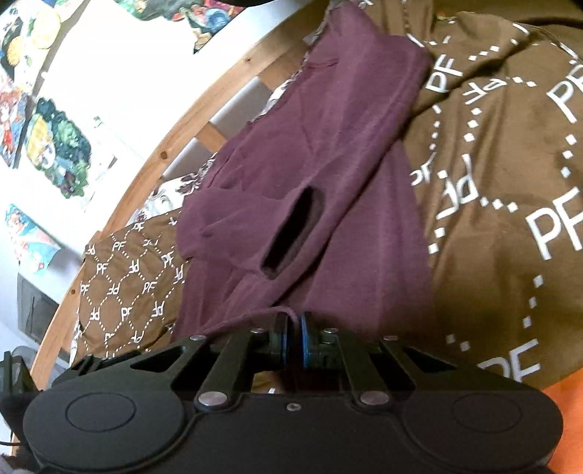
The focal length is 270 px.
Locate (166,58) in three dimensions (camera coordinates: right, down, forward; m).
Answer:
(-0.294, -0.426, 0.504)

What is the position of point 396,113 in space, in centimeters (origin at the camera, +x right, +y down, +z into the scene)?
(8.2, -9.8, 19.1)

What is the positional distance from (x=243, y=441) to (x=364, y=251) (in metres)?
0.149

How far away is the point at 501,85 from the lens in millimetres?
112

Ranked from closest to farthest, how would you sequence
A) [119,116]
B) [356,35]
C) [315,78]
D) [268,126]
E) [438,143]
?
[438,143] → [356,35] → [315,78] → [268,126] → [119,116]

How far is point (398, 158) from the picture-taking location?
188 millimetres

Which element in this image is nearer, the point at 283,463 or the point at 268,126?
the point at 283,463

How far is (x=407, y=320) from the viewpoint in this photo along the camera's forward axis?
132 mm

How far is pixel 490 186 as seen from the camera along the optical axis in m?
0.115

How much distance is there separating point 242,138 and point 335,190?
1.070ft

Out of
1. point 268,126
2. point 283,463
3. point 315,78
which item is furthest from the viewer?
point 268,126

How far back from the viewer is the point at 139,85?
53.6 cm

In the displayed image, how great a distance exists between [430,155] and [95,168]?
2.780 ft

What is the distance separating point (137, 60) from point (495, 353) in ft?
2.571

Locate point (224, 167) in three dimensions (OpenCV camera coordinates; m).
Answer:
(-0.113, -0.117, 0.448)

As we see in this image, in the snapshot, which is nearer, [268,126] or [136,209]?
[268,126]

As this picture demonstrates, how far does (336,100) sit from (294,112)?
0.294ft

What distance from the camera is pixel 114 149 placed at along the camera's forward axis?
628 mm

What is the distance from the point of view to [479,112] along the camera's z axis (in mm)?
124

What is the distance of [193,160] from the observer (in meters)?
0.615

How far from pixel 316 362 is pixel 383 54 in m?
0.261

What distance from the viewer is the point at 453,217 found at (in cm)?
13.1

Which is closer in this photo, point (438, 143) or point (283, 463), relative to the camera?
point (283, 463)
